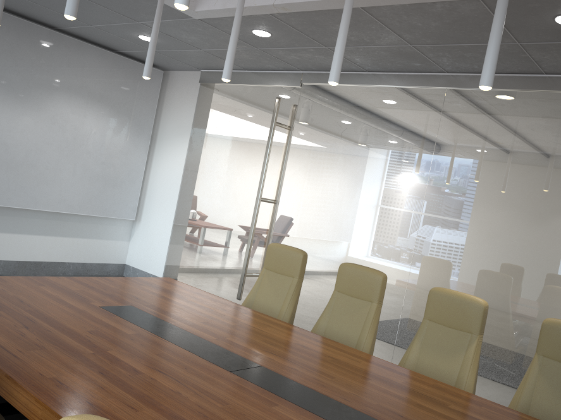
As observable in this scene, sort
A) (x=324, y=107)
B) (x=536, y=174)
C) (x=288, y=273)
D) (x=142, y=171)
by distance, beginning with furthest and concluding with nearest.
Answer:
(x=142, y=171) > (x=324, y=107) > (x=536, y=174) > (x=288, y=273)

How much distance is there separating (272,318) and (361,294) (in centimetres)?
76

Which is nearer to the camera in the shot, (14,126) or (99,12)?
(99,12)

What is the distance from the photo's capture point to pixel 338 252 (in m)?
6.80

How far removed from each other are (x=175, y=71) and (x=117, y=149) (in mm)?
1616

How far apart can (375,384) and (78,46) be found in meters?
6.63

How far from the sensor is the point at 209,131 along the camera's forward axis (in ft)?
27.6

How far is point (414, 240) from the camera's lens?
622cm

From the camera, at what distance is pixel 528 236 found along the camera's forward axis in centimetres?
550

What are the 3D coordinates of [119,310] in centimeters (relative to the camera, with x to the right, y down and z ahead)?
(-106, 66, 369)

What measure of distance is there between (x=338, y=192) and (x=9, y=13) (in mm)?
4889

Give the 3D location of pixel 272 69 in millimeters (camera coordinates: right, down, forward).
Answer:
(-104, -1918, 7593)

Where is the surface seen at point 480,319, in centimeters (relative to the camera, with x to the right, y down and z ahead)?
(140, 77, 397)

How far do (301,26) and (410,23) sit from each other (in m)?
1.15

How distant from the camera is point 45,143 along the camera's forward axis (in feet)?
25.3

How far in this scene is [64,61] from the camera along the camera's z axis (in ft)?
25.4

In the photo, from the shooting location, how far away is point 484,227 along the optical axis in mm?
5768

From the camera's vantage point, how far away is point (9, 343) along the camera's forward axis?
2.68 m

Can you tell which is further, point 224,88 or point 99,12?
point 224,88

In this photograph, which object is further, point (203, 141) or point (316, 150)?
point (203, 141)

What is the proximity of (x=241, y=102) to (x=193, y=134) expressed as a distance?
3.39 ft

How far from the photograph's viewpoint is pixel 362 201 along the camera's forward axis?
667 centimetres

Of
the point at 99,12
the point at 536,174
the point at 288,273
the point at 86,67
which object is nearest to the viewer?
the point at 288,273
